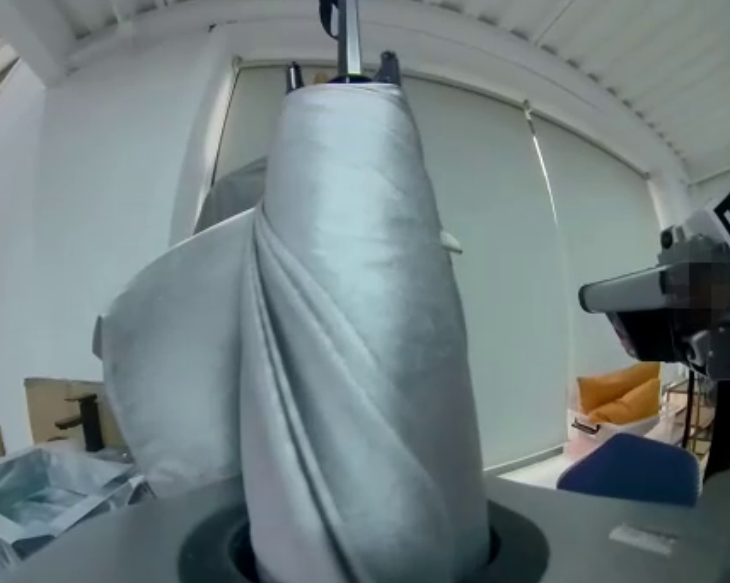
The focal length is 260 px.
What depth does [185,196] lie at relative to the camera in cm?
78.7

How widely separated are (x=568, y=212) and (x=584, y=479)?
4.772ft

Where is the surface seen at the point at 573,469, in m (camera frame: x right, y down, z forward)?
(0.631, 0.503, 0.523)

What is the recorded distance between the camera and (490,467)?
97.2 cm

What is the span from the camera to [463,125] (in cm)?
126.5

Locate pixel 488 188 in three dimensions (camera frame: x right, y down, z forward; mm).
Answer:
(613, -532, 1209)

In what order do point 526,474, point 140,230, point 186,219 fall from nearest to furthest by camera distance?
point 140,230
point 186,219
point 526,474

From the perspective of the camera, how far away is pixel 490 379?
1031 millimetres

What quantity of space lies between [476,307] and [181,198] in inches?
47.78

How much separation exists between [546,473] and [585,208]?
1614 mm

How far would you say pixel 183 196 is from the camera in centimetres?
77.4

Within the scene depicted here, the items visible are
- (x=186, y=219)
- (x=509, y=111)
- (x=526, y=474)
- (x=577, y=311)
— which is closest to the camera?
(x=186, y=219)

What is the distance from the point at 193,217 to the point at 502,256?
1310 mm

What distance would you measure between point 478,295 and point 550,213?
748mm

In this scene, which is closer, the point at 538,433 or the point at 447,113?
the point at 538,433

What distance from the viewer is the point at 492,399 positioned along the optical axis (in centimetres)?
101.9

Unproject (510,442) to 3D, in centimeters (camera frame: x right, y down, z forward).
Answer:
(71.4, 70.7, 100.8)

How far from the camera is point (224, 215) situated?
0.47m

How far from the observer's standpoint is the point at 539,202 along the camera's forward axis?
50.35 inches

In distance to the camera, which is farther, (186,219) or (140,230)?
(186,219)

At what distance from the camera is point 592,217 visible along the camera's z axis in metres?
1.37

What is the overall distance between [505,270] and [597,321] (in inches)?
29.74

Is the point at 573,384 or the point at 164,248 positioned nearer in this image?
the point at 164,248
